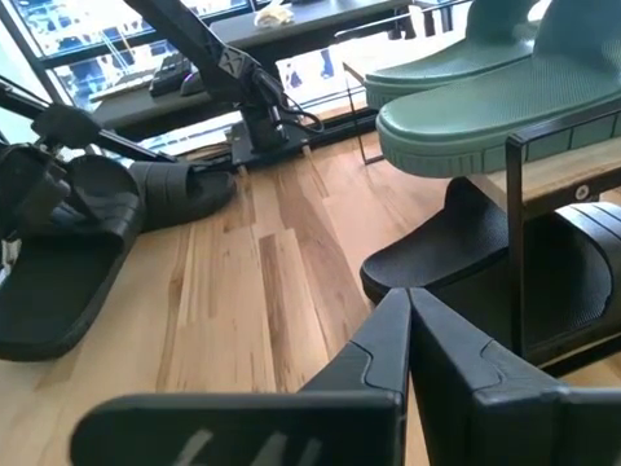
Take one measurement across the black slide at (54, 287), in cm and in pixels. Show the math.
Actual size ≈ 22.7 cm
Opposite edges: (15, 360), (120, 165)
Size in the image = sqrt((120 - 15)^2 + (360 - 165)^2) = 221 px
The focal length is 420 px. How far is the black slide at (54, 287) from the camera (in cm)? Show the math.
Depth = focal length * actual size / size in the image = 420 * 22.7 / 221 = 43.1 cm
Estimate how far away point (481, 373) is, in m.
0.06
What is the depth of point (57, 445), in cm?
31.2
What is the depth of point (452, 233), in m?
0.39
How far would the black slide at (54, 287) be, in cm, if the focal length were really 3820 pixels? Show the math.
Depth = focal length * actual size / size in the image = 3820 * 22.7 / 221 = 392.4 cm
